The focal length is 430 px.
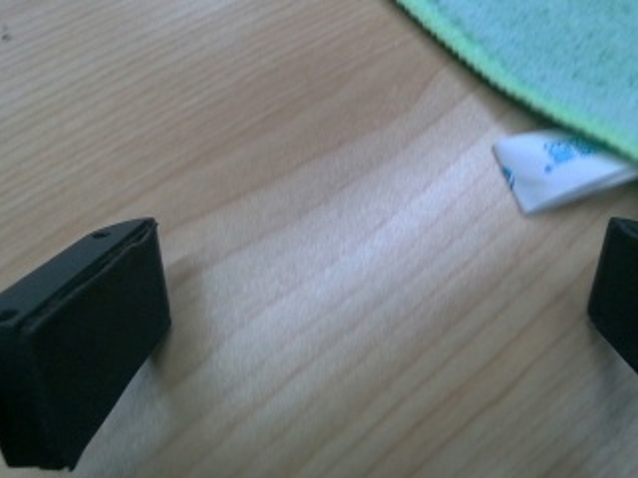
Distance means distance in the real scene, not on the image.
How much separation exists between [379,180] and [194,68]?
62 mm

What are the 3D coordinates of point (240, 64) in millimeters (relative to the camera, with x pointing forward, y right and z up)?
(123, -22, 49)

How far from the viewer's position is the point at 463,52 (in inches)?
4.73

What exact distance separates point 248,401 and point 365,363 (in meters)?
0.03

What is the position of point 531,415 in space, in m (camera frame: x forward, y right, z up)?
(0.087, 0.044, -0.037)

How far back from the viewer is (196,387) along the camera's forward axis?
9.3 centimetres

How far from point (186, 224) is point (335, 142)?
0.04 metres

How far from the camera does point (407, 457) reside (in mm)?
85

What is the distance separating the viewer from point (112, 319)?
7.1cm

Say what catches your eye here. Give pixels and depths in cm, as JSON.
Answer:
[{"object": "white care tag", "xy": [557, 170], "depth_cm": 10.3}]

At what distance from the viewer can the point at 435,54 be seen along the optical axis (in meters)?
0.12

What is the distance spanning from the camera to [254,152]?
112 millimetres

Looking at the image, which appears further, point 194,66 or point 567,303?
point 194,66

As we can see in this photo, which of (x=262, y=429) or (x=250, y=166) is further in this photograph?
(x=250, y=166)

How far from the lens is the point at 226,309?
0.10 metres

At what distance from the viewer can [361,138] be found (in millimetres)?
112

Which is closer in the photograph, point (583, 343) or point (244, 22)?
point (583, 343)

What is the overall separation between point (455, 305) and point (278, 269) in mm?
41
